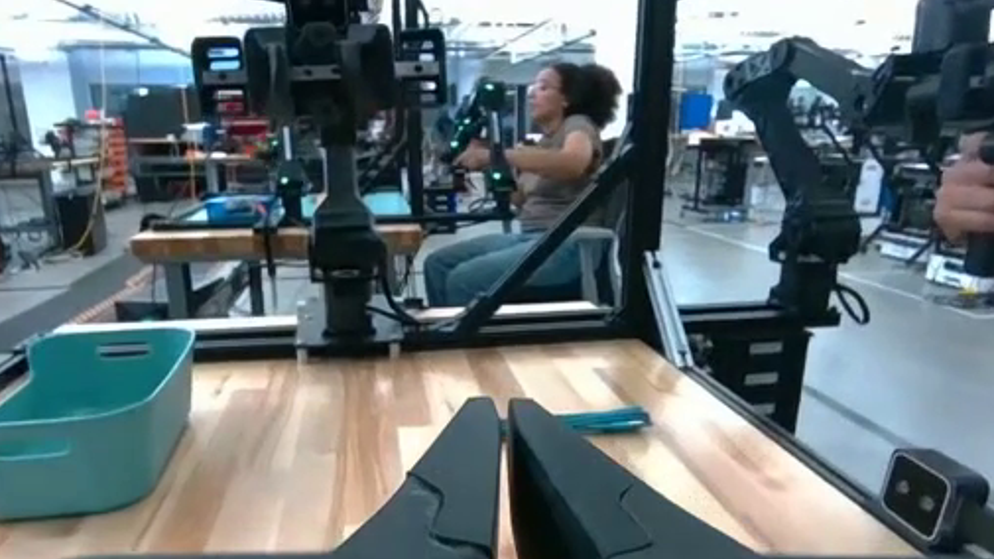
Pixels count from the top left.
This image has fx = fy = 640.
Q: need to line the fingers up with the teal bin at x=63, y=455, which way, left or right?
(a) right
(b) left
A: b
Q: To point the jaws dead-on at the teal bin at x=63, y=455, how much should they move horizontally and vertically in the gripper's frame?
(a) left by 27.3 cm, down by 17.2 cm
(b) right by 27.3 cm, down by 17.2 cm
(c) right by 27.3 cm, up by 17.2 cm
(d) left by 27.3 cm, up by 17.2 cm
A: a
